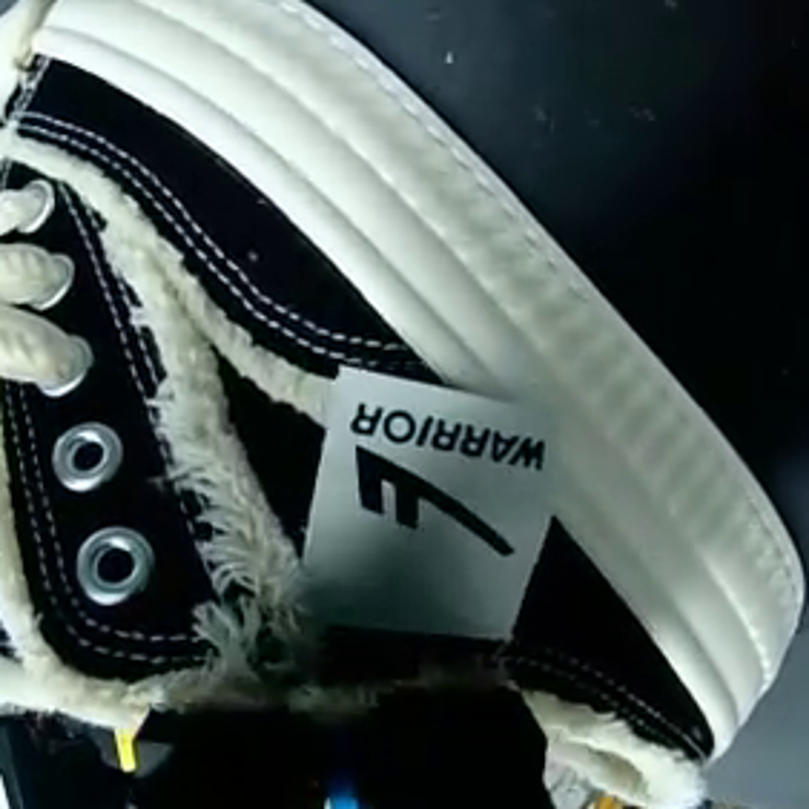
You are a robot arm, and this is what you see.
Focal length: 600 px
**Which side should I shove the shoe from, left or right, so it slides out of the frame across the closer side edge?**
right

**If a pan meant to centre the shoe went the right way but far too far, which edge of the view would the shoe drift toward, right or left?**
right

